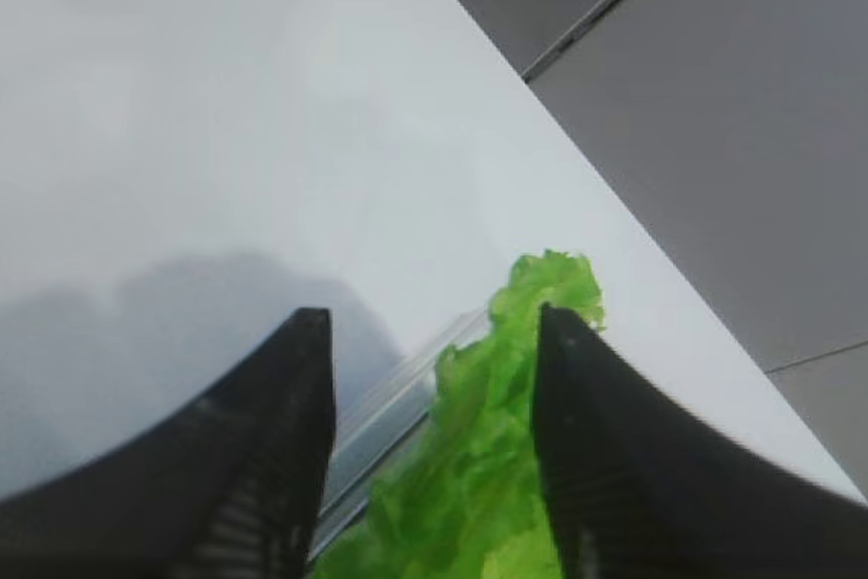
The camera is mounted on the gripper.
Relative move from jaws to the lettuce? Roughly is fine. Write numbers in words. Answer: zero centimetres to the right, three centimetres down, zero centimetres back
